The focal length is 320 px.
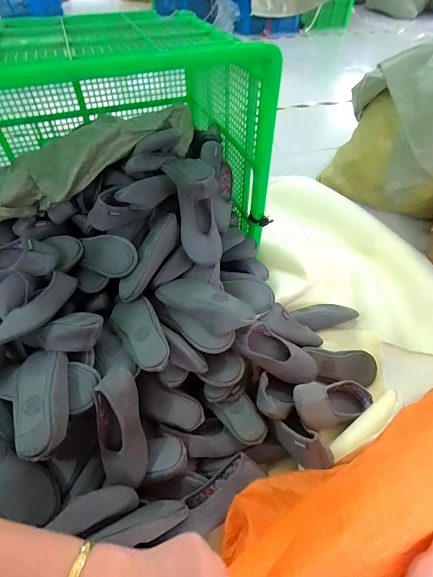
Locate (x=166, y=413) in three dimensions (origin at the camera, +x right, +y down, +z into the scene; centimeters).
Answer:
(-10.8, 27.2, 69.9)

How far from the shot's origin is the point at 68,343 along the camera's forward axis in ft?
2.079

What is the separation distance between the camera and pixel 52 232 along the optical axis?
82.3 cm

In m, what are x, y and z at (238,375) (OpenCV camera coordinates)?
(0.047, 0.186, 0.689)

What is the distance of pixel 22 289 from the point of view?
733mm

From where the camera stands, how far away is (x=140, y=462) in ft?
2.052

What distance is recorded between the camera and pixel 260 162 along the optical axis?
759mm

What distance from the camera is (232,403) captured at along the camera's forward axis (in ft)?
2.341

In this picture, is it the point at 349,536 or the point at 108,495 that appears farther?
the point at 108,495

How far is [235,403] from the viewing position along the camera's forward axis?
2.339 feet

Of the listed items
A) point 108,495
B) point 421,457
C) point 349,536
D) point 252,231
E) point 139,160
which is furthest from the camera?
point 252,231

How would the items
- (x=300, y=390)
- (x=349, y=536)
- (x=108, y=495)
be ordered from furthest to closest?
(x=300, y=390) > (x=108, y=495) > (x=349, y=536)

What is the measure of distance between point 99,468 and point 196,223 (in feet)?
1.869

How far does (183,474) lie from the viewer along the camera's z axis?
658mm

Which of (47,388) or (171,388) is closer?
(47,388)

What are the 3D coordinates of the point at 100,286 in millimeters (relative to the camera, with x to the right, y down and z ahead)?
(-286, -5, 793)

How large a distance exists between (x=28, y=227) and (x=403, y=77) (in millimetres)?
1212

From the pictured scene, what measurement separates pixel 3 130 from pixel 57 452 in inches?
37.97

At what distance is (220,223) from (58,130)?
27.01 inches

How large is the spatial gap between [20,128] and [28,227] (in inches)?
17.88

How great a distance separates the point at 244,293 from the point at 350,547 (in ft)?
1.816

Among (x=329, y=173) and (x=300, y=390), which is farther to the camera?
(x=329, y=173)

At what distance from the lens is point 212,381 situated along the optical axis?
70.8cm
